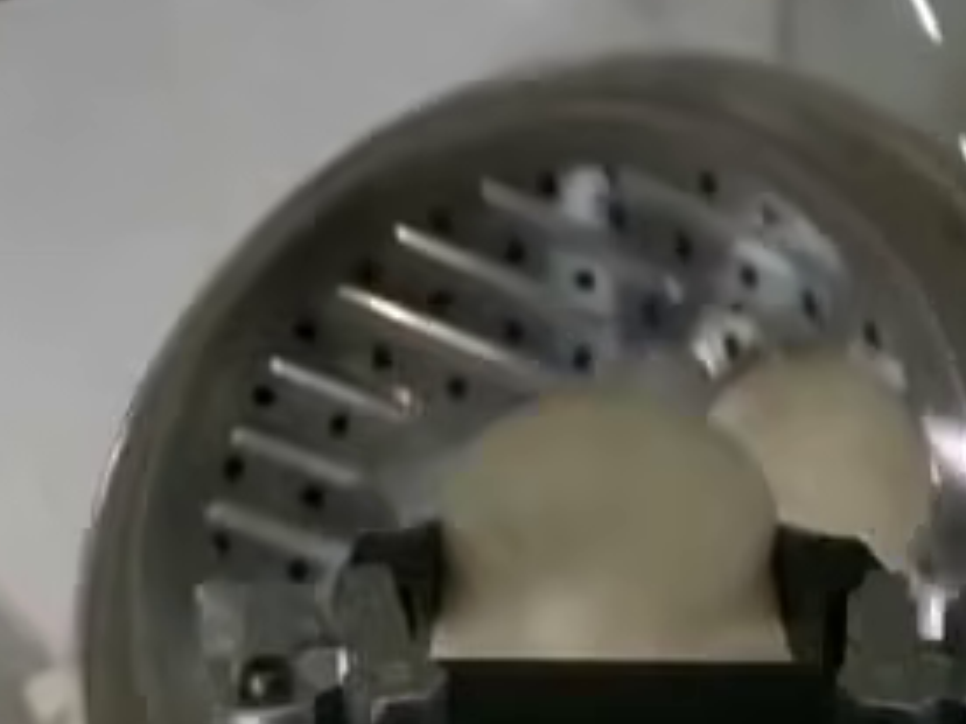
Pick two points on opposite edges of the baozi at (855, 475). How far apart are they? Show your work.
Real size: about 7.1 cm
Opposite edges: (778, 361), (909, 555)
Apparent size = sqrt((909 - 778)^2 + (555 - 361)^2) = 234 px
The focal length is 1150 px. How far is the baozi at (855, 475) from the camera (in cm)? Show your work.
Distance = focal length * real size / apparent size = 1150 * 7.1 / 234 = 34.9 cm
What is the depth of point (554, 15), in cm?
50.6
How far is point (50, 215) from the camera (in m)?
0.455
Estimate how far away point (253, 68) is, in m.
0.474
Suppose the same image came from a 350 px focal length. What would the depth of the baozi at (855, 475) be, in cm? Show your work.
Distance = focal length * real size / apparent size = 350 * 7.1 / 234 = 10.6 cm
